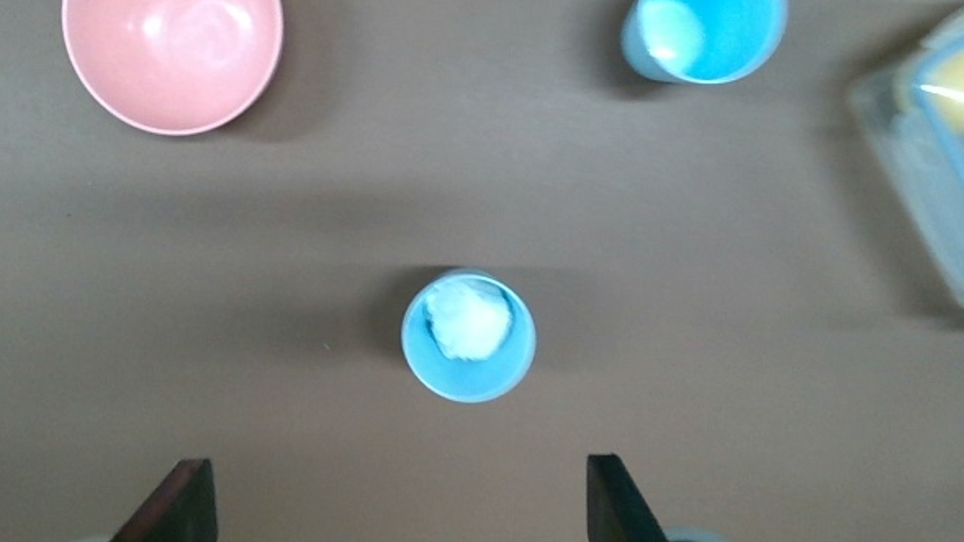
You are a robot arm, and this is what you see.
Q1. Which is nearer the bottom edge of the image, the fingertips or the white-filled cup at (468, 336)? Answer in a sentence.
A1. The fingertips are nearer the bottom of the image than the white-filled cup at (468, 336).

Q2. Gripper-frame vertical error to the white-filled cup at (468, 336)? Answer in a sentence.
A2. Go 0.039 m down.

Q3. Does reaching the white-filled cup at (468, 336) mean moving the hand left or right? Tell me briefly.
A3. Right, judging by the image.

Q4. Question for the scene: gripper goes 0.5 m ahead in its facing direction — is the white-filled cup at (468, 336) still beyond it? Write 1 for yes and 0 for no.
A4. 0

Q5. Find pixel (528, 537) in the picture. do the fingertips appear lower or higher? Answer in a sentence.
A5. In the picture, the fingertips appear higher than pixel (528, 537).

